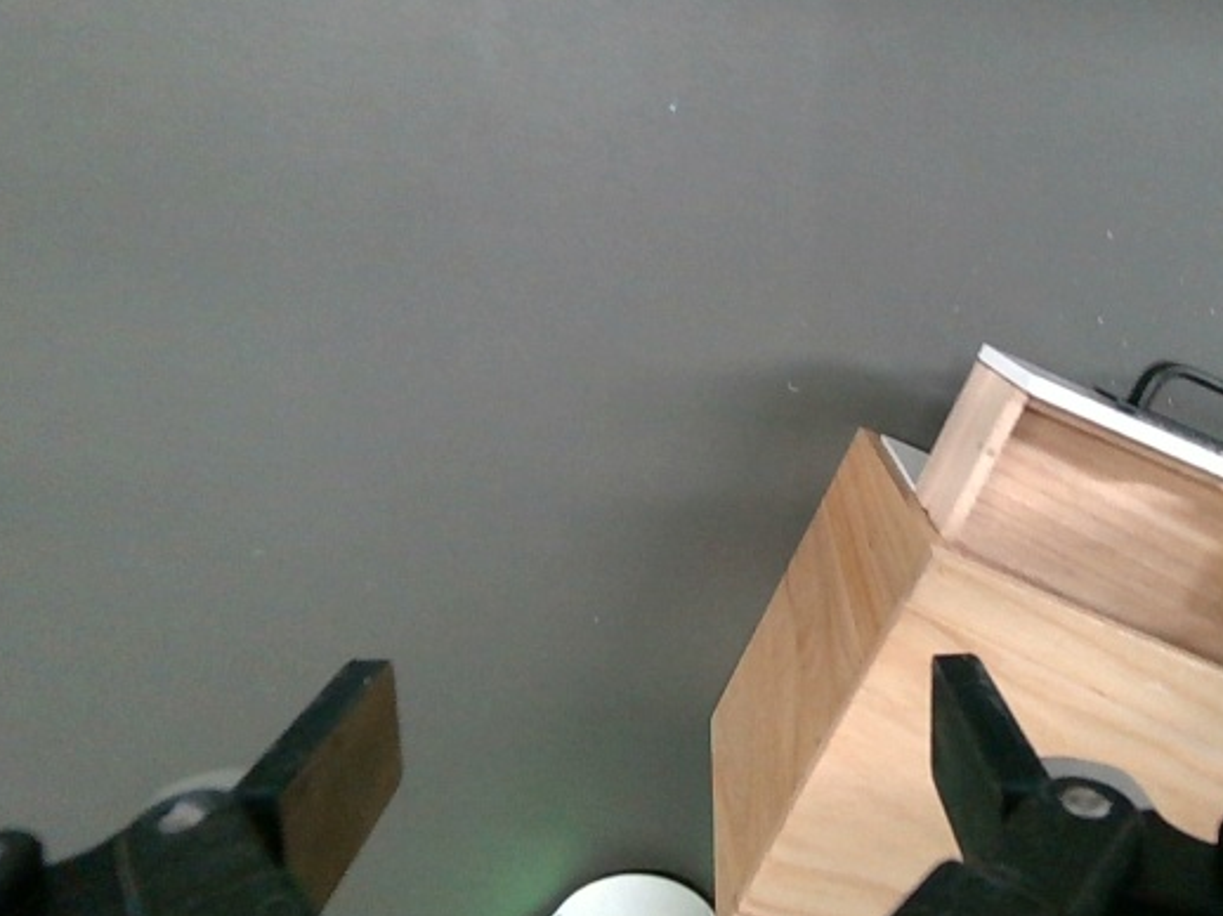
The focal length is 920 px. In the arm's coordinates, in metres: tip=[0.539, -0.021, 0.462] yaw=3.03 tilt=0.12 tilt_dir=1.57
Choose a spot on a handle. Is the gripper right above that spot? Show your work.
Handle: pixel (1167, 371)
Spot straight below the gripper: (699, 318)
Gap right in the picture ~ 0.249 m
Gap up in the picture ~ -0.010 m
Picture right, in the arm's axes = (cos(yaw), sin(yaw)) = (cos(3.03), sin(3.03)) = (-0.994, 0.111)
Picture up, in the arm's axes = (-sin(yaw), cos(yaw)) = (-0.111, -0.994)
Move = gap right * picture right + gap up * picture up = 0.249 * (-0.994, 0.111) + (-0.010) * (-0.111, -0.994) = (-0.246, 0.038) m
Target = tip + move = (0.539, -0.021) + (-0.246, 0.038) = (0.293, 0.017) m
Distance to move = sqrt((-0.246)**2 + 0.038**2) = 0.249 m
Lined up (within 0.02 m)? 0.249 >= 0.02, so no
